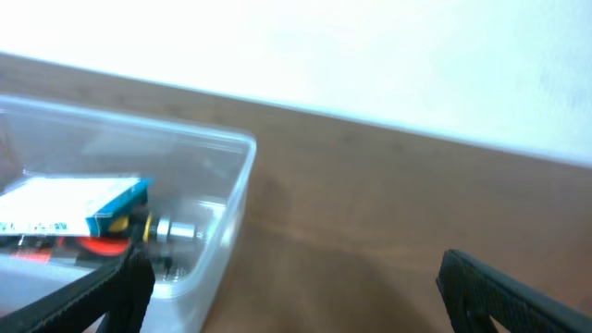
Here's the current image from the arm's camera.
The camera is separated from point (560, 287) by 326 millimeters.
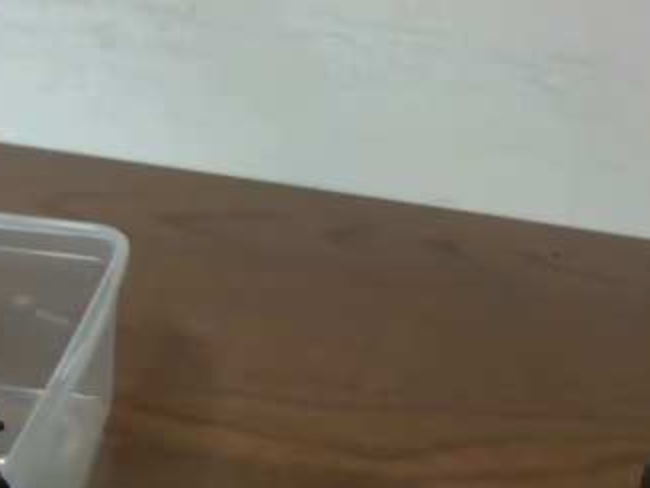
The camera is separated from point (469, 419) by 366 millimeters.
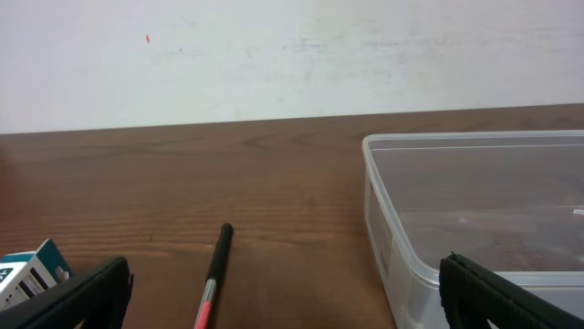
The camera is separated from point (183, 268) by 300 millimeters.
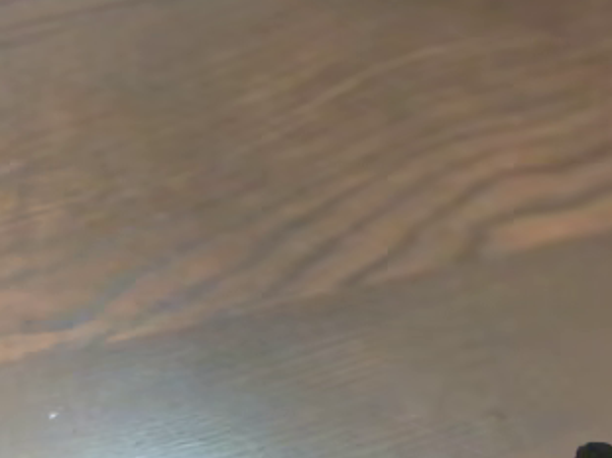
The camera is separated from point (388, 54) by 379 millimeters.
